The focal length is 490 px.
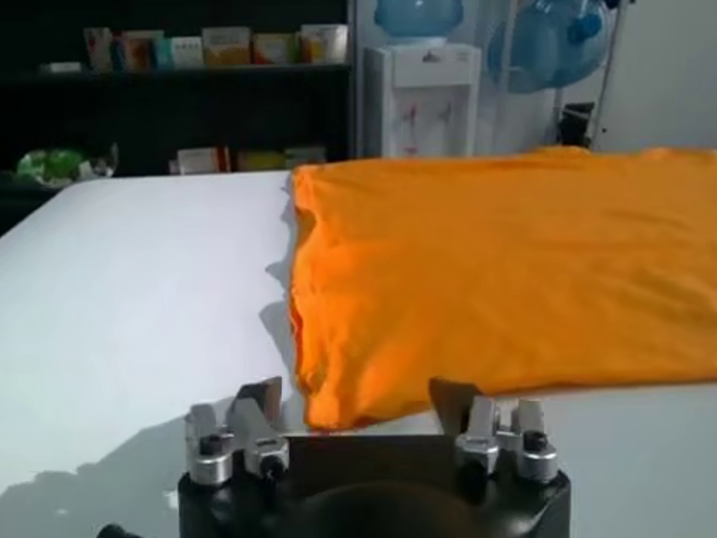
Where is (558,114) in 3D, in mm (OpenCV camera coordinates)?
(738, -574, 1872)

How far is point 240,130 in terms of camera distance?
1.73 m

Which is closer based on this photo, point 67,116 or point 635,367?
point 635,367

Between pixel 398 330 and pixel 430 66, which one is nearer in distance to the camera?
pixel 398 330

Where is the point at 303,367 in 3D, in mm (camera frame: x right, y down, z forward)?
(-29, 51, 252)

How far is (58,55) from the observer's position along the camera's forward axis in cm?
156.6

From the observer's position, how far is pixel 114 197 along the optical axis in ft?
1.67

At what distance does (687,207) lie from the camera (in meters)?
0.47

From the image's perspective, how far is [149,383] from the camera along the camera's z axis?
0.806ft

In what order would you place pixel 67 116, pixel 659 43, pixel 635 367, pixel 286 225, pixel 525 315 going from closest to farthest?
pixel 635 367 < pixel 525 315 < pixel 286 225 < pixel 67 116 < pixel 659 43

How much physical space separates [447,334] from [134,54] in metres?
1.66

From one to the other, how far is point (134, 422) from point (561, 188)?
0.46 m

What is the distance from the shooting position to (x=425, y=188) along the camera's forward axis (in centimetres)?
51.9

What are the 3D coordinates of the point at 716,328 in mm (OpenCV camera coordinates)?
(205, 34, 292)

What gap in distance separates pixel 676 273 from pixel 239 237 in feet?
1.08

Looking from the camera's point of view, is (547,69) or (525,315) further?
(547,69)

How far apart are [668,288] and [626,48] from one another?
1.89m

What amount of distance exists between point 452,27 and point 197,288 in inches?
55.35

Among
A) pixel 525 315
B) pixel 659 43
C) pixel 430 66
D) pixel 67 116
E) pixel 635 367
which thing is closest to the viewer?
pixel 635 367

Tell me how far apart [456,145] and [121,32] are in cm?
114.4

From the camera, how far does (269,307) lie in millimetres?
313

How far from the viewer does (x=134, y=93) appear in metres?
1.63

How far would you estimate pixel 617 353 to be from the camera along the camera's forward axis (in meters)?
0.27
